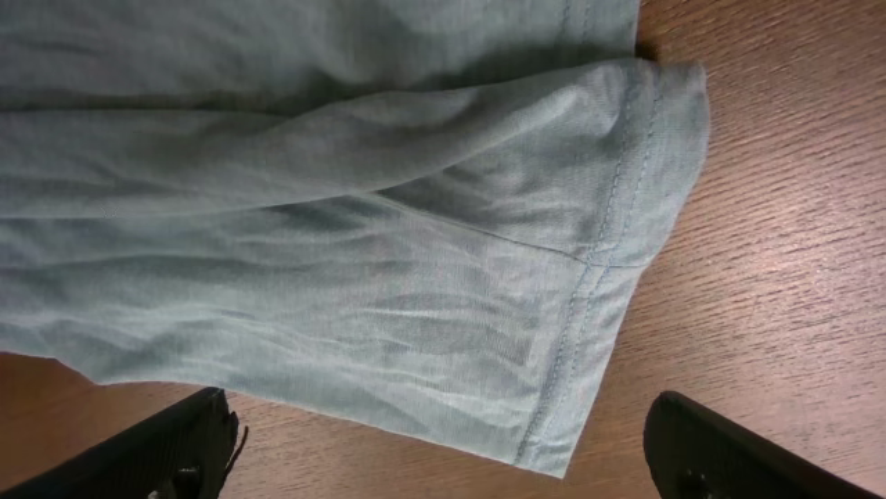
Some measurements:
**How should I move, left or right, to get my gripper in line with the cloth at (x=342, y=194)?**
Should be left.

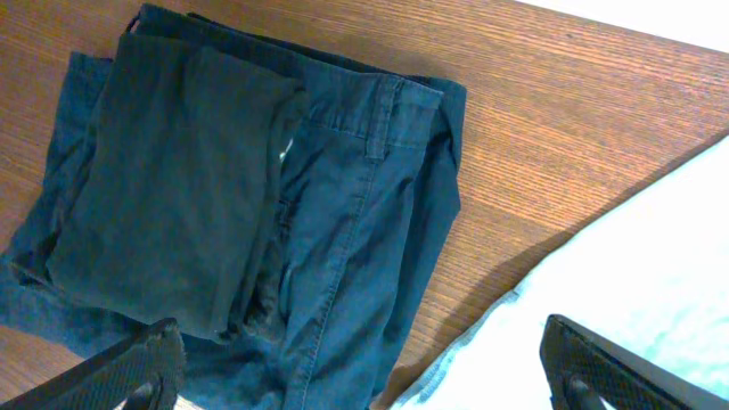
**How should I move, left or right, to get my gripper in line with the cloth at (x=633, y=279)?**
Should be right.

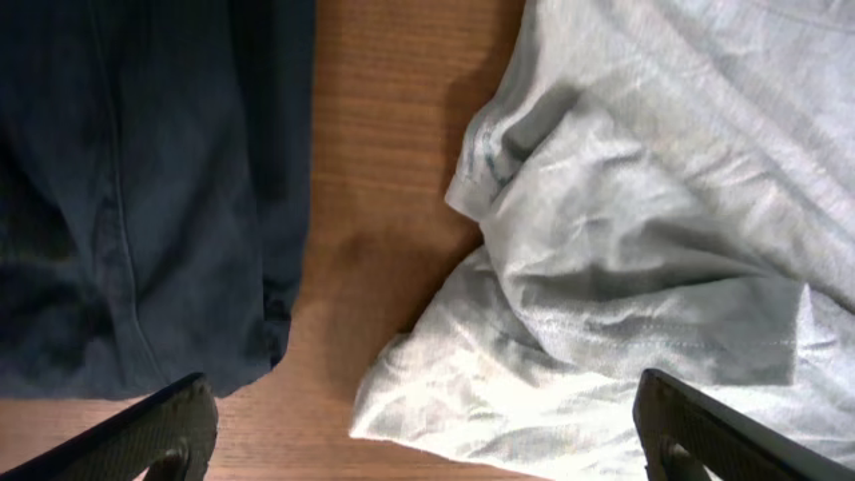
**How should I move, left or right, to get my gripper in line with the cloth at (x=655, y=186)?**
Should be right.

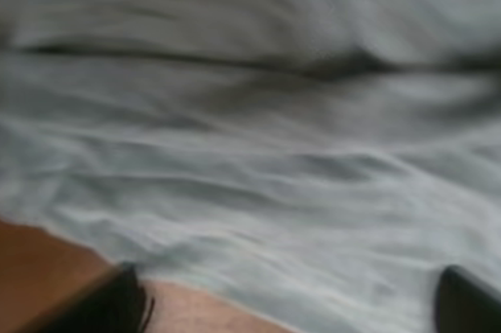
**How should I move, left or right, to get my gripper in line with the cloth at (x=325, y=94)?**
Should be right.

